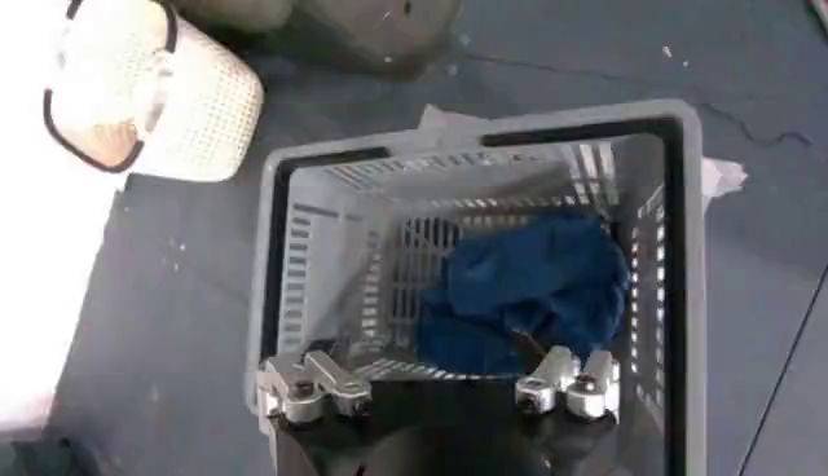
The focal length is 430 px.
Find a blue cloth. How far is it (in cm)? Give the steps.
Position in the image: (573, 283)
Edges: (423, 315), (627, 275)
Size in the image = √((627 - 423)² + (315 - 275)²) = 208 px
Real size ≈ 19.4 cm
Distance from the camera = focal length · real size / size in the image = 430 · 19.4 / 208 = 40.1 cm
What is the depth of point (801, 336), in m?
0.312
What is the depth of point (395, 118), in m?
0.495
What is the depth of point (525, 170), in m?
0.325
